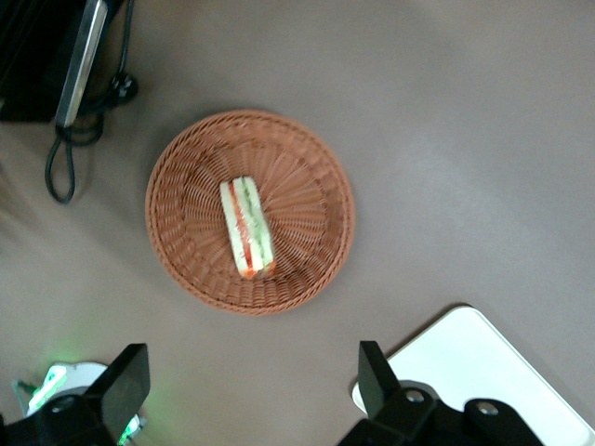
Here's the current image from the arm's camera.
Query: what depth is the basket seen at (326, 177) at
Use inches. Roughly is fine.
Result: 20 inches
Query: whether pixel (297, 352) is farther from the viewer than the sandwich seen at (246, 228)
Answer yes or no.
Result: yes
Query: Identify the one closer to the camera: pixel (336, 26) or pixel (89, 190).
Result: pixel (336, 26)
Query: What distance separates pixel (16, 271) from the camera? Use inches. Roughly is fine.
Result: 24 inches
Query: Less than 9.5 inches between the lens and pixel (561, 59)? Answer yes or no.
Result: no
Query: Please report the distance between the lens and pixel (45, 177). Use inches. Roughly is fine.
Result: 22 inches
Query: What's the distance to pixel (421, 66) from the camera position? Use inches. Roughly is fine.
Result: 19 inches
